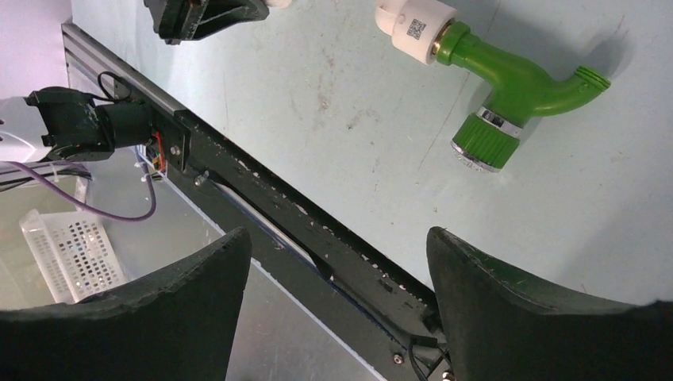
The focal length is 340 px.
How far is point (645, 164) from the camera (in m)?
0.198
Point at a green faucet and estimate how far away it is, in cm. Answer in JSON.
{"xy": [528, 95], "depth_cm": 20.3}
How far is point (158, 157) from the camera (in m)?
0.526
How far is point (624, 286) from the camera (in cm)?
22.0
